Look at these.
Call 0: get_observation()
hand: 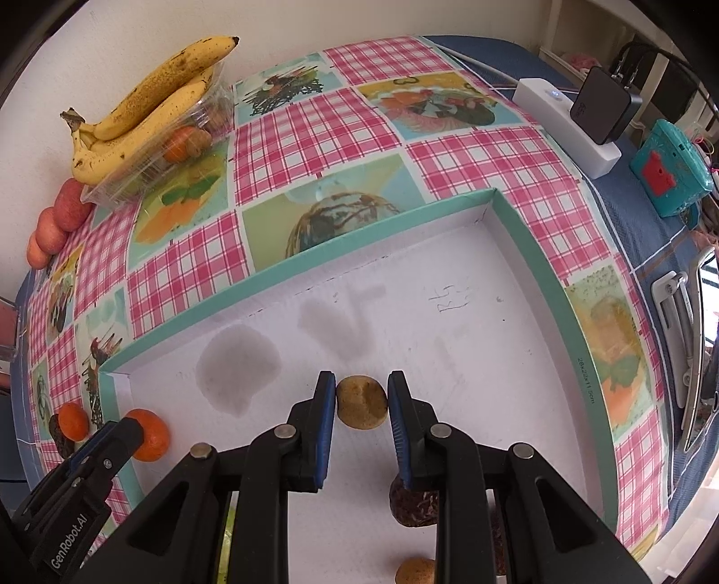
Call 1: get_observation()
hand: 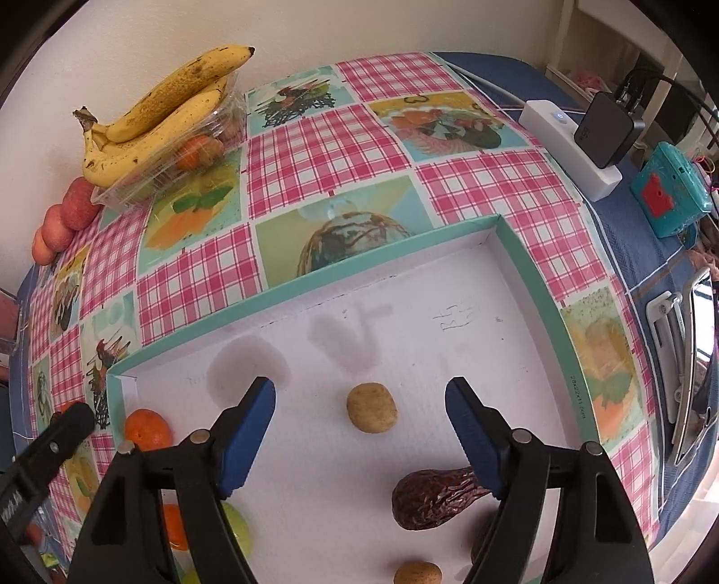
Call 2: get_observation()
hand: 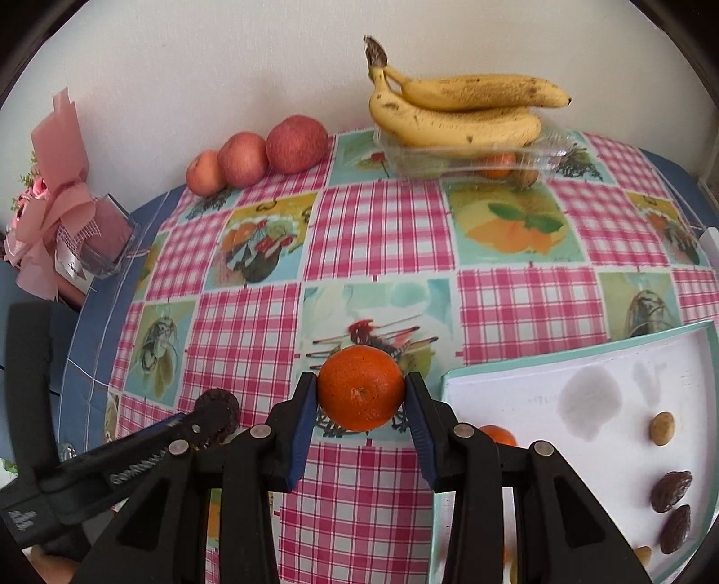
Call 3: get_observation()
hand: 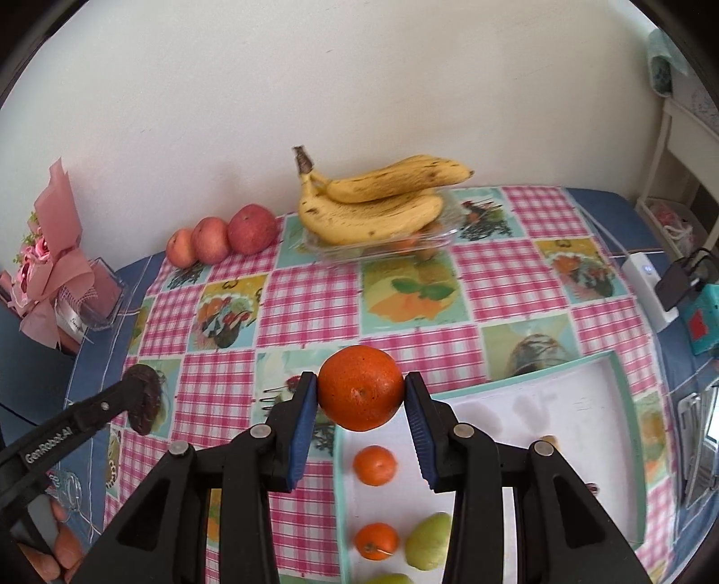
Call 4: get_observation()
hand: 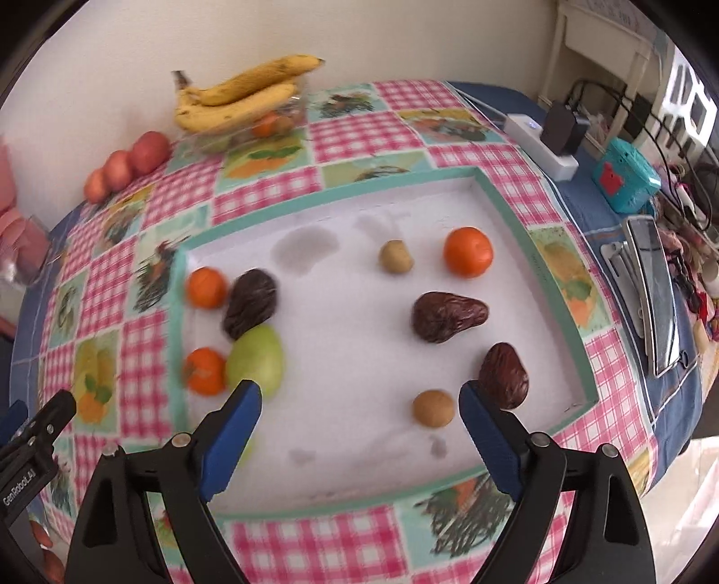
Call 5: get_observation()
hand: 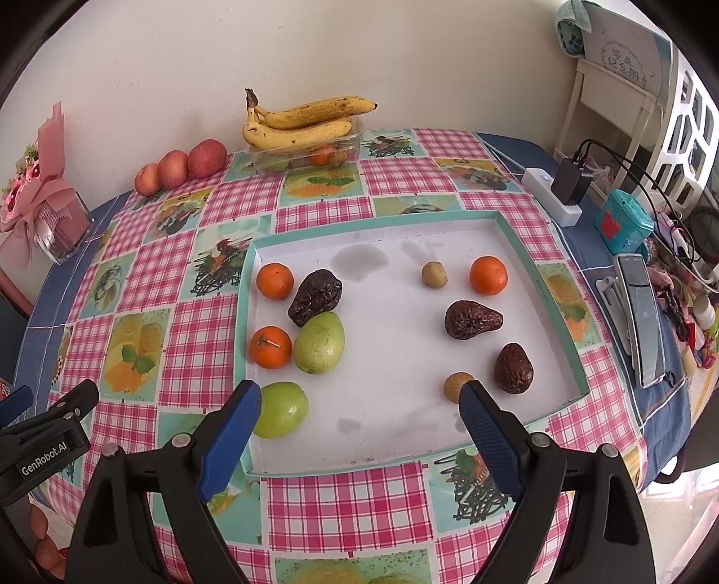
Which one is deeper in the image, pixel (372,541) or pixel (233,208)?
Of pixel (233,208) and pixel (372,541), the one sitting further away is pixel (233,208).
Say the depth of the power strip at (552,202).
The z-distance from the camera to the power strip at (552,202) is 31.8cm.
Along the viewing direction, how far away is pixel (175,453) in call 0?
From the look of it, pixel (175,453) in call 0 is 13.8cm from the camera.
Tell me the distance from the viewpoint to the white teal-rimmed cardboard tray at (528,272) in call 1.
The white teal-rimmed cardboard tray at (528,272) in call 1 appears at a camera distance of 13.1cm.
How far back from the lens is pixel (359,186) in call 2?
Pixel (359,186) in call 2 sits 27.0cm from the camera.
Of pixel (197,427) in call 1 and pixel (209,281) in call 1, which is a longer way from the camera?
Between pixel (197,427) in call 1 and pixel (209,281) in call 1, the object deeper in the scene is pixel (209,281) in call 1.
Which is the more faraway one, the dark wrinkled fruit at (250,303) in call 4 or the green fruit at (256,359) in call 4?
In terms of distance to the camera, between the dark wrinkled fruit at (250,303) in call 4 and the green fruit at (256,359) in call 4 the larger belongs to the dark wrinkled fruit.
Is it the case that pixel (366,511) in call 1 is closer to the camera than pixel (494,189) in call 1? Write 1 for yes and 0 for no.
1
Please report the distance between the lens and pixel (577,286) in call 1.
Pixel (577,286) in call 1 lies at roughly 14.8cm from the camera.
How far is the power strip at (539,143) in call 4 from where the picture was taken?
The distance from the camera to the power strip at (539,143) in call 4 is 24.6cm.
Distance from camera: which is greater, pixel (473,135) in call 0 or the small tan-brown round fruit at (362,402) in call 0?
Seen from the camera, of pixel (473,135) in call 0 and the small tan-brown round fruit at (362,402) in call 0 the further one is pixel (473,135) in call 0.
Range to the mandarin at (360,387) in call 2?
The estimated depth of the mandarin at (360,387) in call 2 from the camera is 10.8cm.
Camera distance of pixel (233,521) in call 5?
Pixel (233,521) in call 5 is at a depth of 15.6cm.
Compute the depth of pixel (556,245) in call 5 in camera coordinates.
Pixel (556,245) in call 5 sits 29.7cm from the camera.
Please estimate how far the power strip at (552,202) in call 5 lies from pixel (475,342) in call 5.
The power strip at (552,202) in call 5 and pixel (475,342) in call 5 are 28.1cm apart.
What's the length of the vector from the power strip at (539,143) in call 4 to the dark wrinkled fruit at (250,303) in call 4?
The power strip at (539,143) in call 4 and the dark wrinkled fruit at (250,303) in call 4 sit about 37.4cm from each other.
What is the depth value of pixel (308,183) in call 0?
The camera depth at pixel (308,183) in call 0 is 16.8cm.
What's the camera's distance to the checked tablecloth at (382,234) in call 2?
The camera depth at the checked tablecloth at (382,234) in call 2 is 22.7cm.
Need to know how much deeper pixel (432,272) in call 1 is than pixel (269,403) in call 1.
The difference in camera distance, pixel (432,272) in call 1 minus pixel (269,403) in call 1, is 6.0cm.
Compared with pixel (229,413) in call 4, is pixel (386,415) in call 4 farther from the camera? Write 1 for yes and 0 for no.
1
